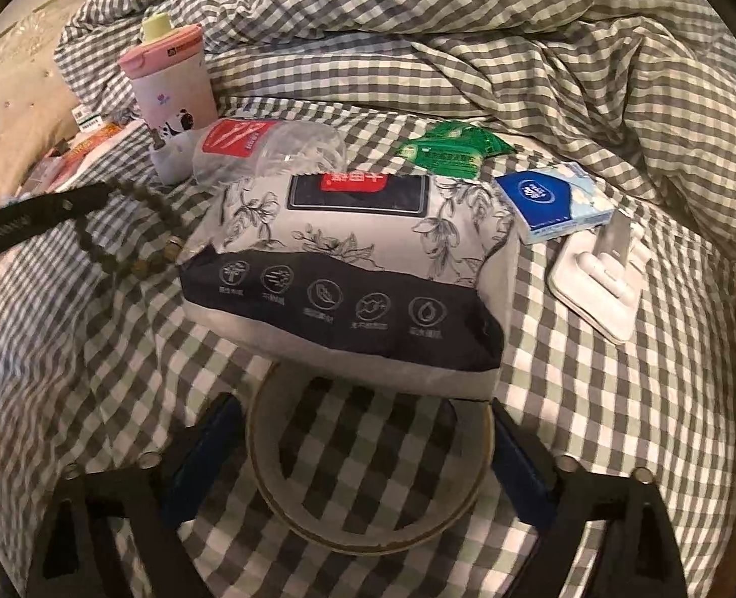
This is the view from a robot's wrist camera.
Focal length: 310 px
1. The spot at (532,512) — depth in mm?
around 61 millimeters
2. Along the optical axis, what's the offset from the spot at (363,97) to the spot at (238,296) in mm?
around -169 millimeters
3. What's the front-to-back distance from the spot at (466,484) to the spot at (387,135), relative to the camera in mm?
around 151 millimeters
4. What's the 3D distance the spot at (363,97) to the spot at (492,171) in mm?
around 150 millimeters
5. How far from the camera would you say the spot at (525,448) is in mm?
around 76 millimeters
